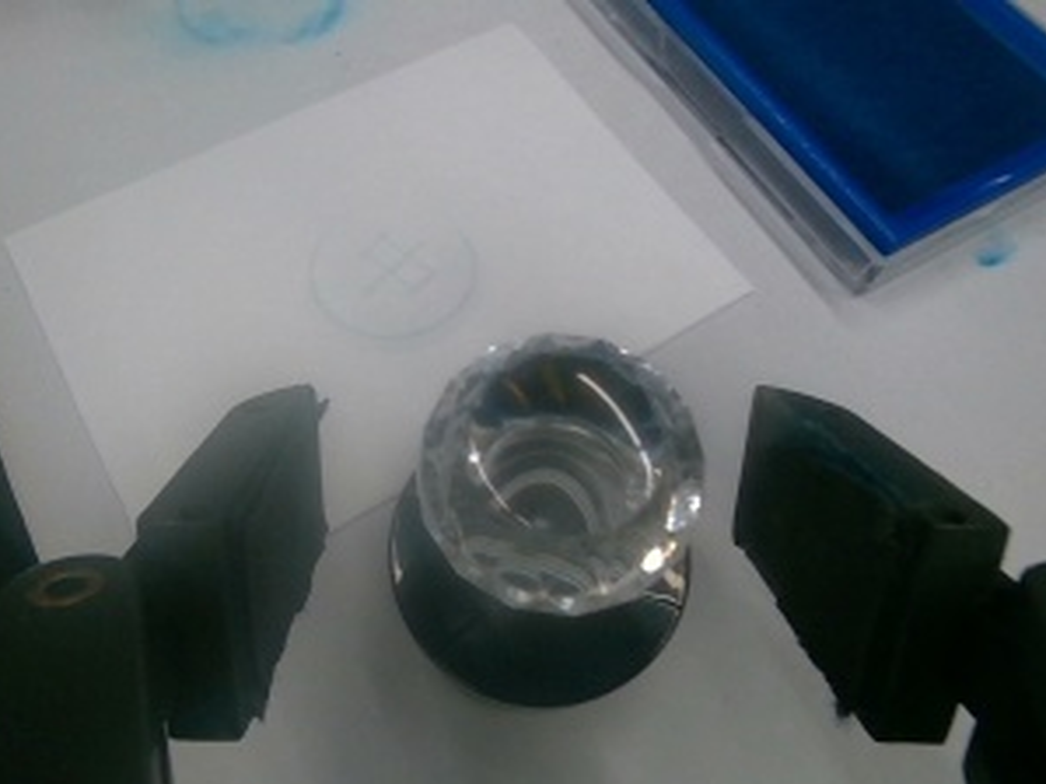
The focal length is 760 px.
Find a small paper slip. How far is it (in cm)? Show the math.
Pixel: (432, 218)
Endpoints: (84, 419), (645, 174)
Size in pixels = √((645 - 84)² + (419 - 174)²) = 612 px
Physical size ≈ 14.7 cm
Distance from the camera = focal length × physical size / size in pixels = 760 × 14.7 / 612 = 18.3 cm
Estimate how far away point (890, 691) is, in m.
0.075
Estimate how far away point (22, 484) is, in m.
0.159
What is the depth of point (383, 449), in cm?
16.3
